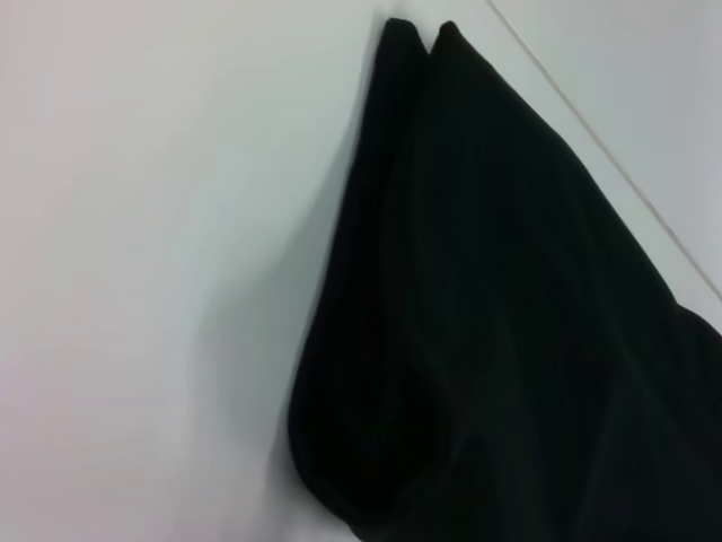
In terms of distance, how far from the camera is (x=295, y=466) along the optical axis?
197mm

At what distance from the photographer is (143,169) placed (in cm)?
17.9

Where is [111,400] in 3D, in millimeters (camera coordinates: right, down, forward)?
(-56, 29, 161)

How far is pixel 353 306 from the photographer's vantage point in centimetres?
21.7

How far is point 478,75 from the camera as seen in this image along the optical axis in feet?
0.94

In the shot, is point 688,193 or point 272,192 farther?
point 688,193

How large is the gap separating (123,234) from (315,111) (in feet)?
0.28

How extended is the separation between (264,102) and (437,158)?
74mm

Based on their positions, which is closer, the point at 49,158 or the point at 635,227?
the point at 49,158

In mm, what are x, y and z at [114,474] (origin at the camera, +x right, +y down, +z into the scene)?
(-54, 46, 158)

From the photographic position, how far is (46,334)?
0.503 feet

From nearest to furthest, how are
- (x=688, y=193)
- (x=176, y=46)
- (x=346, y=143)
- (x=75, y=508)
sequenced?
(x=75, y=508) < (x=176, y=46) < (x=346, y=143) < (x=688, y=193)

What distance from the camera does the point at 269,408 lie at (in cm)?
19.4

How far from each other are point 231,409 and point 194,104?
86 mm

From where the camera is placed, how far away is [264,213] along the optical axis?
0.677 ft

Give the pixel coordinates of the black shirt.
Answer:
[508,317]

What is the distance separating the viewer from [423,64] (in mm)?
270

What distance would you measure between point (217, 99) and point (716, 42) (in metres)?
0.64
